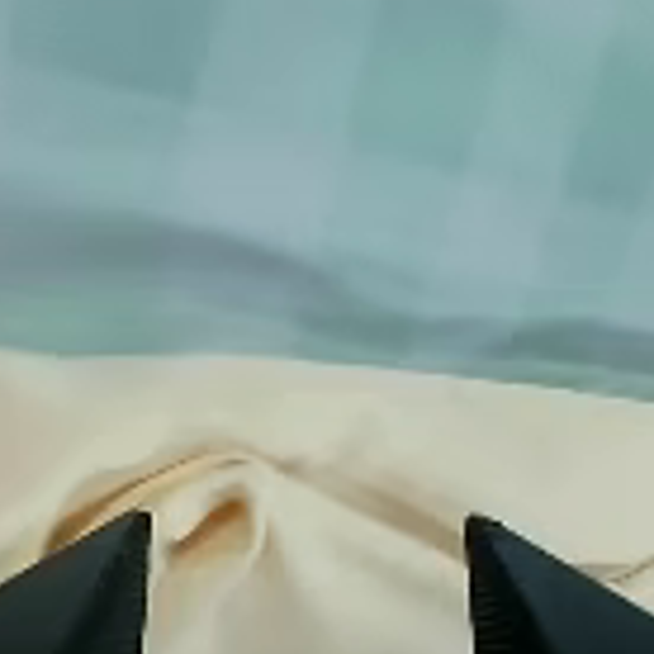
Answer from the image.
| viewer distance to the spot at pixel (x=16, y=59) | 211 mm |
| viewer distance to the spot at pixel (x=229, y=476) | 278 mm |
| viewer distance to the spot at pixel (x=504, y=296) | 321 mm |
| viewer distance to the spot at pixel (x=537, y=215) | 318 mm |
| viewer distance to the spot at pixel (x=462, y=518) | 342 mm |
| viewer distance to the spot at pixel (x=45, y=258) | 228 mm |
